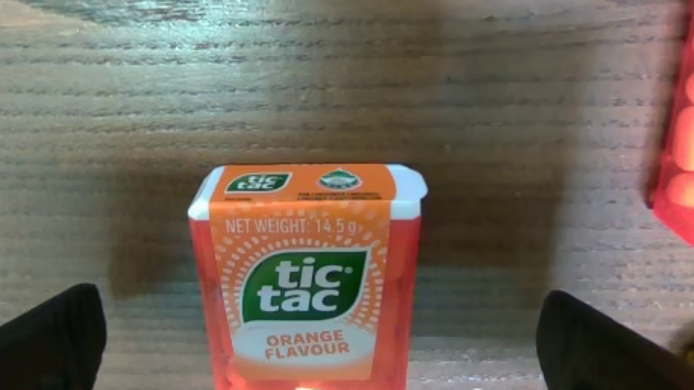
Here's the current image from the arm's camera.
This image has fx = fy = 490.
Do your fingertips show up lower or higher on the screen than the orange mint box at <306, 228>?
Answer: lower
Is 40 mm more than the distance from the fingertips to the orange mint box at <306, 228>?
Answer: yes
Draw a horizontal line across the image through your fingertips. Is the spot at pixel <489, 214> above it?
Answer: yes
